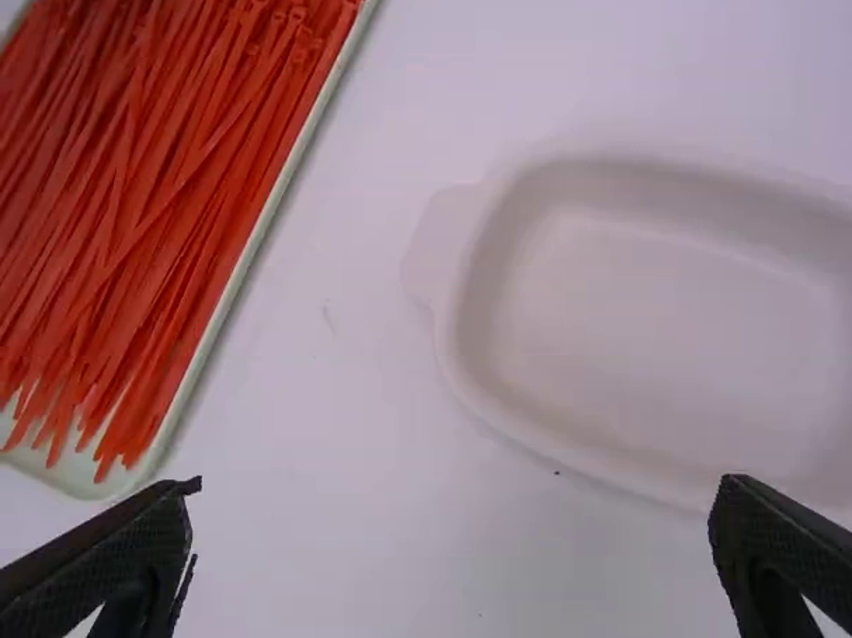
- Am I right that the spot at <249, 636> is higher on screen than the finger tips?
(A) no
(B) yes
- A
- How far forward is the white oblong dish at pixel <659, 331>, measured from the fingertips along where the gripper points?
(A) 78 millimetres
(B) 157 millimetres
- B
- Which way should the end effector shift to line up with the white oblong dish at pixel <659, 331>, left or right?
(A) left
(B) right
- B
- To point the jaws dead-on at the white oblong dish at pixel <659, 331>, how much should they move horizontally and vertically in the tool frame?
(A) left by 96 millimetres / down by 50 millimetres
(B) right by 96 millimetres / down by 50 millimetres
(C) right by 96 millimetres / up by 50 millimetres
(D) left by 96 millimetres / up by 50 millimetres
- B
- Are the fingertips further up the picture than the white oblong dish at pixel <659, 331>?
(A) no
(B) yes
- A
